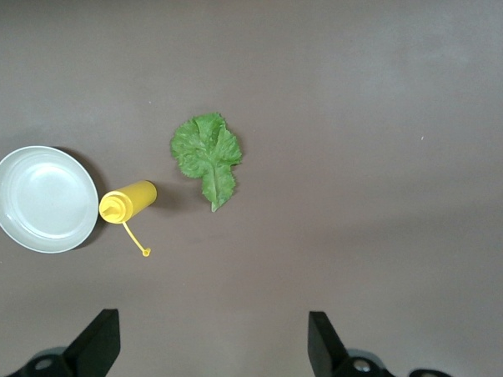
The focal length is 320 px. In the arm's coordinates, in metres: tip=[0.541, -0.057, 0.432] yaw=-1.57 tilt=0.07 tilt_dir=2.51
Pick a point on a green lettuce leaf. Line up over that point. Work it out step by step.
Green lettuce leaf: at (207, 156)
Going straight down, the gripper lands at: (238, 193)
Error right in the image ≈ -0.055 m
Error up in the image ≈ 0.069 m
Image right, in the arm's axes = (cos(yaw), sin(yaw)) = (cos(-1.57), sin(-1.57)) = (0.001, -1.000)
Image up, in the arm's axes = (-sin(yaw), cos(yaw)) = (1.000, 0.001)
Move = error right · image right + error up · image up = -0.055 · (0.001, -1.000) + 0.069 · (1.000, 0.001) = (0.069, 0.055) m
Goal = tip + move = (0.541, -0.057) + (0.069, 0.055) = (0.610, -0.002) m
Length of the move = √(0.069² + 0.055²) = 0.088 m
Lined up to begin with (within 0.02 m)? 0.088 ≥ 0.02, so no
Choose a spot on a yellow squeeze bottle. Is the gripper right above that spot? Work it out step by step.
Yellow squeeze bottle: at (128, 203)
Going straight down, the gripper lands at: (238, 193)
Error right in the image ≈ -0.159 m
Error up in the image ≈ 0.007 m (measured parallel to the ground, though from here the point appears below the landing spot)
Image right, in the arm's axes = (cos(yaw), sin(yaw)) = (cos(-1.57), sin(-1.57)) = (0.001, -1.000)
Image up, in the arm's axes = (-sin(yaw), cos(yaw)) = (1.000, 0.001)
Move = error right · image right + error up · image up = -0.159 · (0.001, -1.000) + 0.007 · (1.000, 0.001) = (0.007, 0.159) m
Goal = tip + move = (0.541, -0.057) + (0.007, 0.159) = (0.548, 0.102) m
Length of the move = √(0.007² + 0.159²) = 0.159 m
Lined up (within 0.02 m)? 0.159 ≥ 0.02, so no
